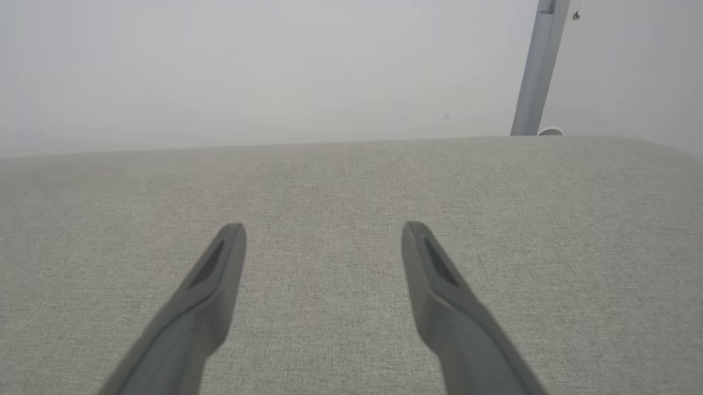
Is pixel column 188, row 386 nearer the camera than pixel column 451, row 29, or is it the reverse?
Pixel column 188, row 386.
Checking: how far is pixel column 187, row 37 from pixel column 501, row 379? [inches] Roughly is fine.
23 inches.
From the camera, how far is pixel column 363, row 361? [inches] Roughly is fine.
9 inches.
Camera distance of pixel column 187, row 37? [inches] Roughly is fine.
20 inches.
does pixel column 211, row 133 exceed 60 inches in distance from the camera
Nope.
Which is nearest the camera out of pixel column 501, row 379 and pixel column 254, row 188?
Pixel column 501, row 379.
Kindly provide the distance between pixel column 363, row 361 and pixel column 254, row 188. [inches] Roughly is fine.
8 inches.
